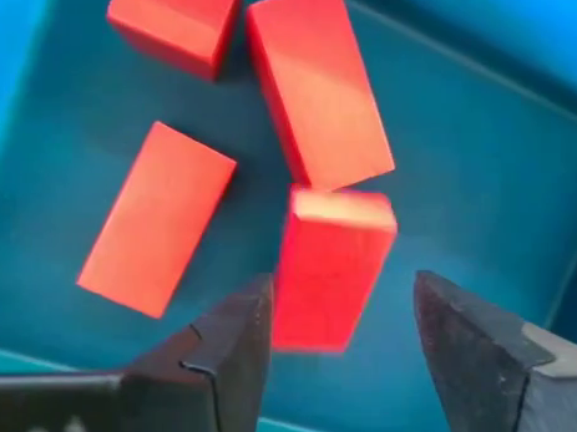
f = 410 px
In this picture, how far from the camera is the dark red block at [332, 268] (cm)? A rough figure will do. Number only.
12
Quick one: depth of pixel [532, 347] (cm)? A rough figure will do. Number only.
6
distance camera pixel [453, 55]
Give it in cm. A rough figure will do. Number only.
16
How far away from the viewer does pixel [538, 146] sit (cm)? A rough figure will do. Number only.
17
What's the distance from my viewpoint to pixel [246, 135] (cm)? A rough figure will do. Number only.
15
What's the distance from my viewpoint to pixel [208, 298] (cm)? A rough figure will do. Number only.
16
